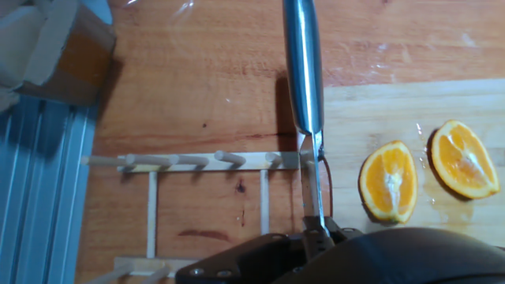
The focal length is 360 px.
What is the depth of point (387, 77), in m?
0.40
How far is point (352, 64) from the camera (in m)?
0.41
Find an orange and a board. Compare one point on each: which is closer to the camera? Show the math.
Orange: at (465, 169), depth ~ 33.6 cm
Board: at (375, 113), depth ~ 38.5 cm
Comparison: 33.6 < 38.5
Closer to the camera: orange
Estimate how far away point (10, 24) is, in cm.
34.7
